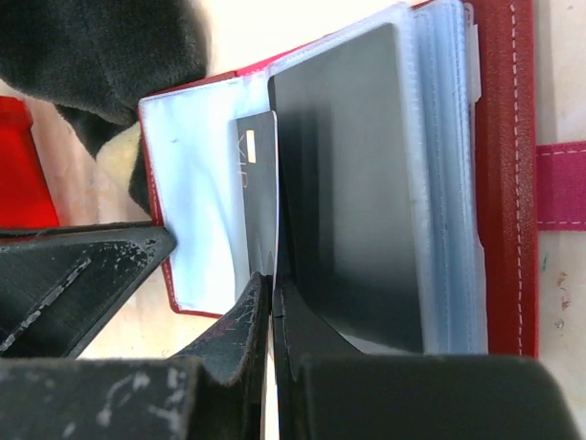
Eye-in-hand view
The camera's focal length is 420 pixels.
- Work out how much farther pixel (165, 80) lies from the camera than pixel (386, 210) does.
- 0.063 m
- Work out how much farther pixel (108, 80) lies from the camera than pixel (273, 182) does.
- 0.033 m
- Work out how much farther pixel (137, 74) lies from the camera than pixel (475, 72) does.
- 0.069 m
